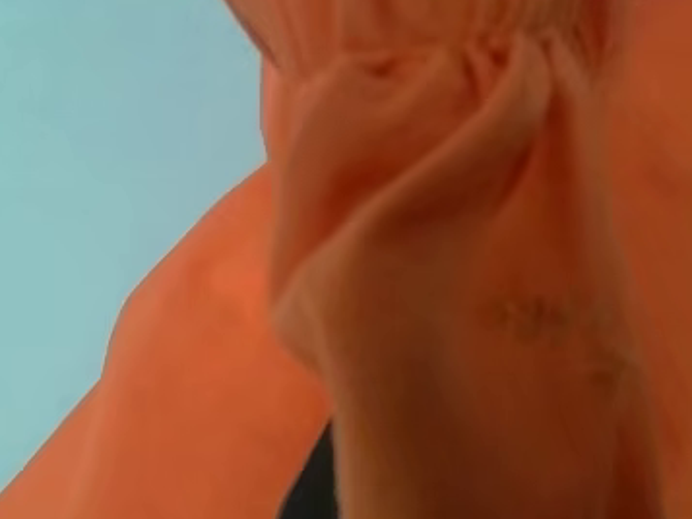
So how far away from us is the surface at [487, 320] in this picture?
Depth: 0.064 m.
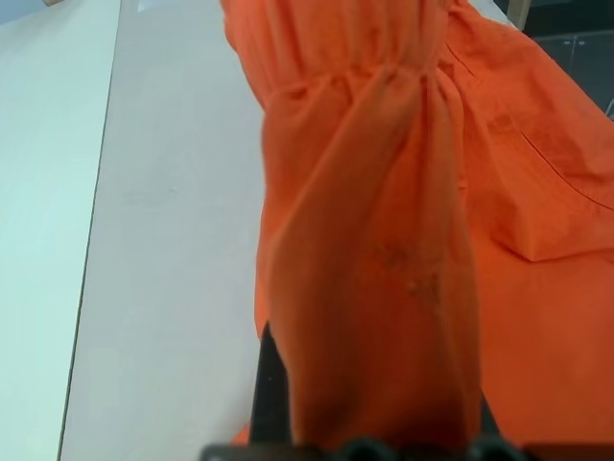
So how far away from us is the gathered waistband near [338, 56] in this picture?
Depth: 0.074 m.
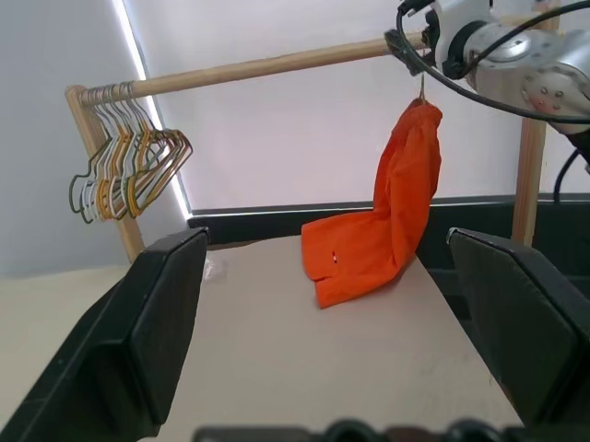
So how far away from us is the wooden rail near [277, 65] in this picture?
Depth: 0.663 m.
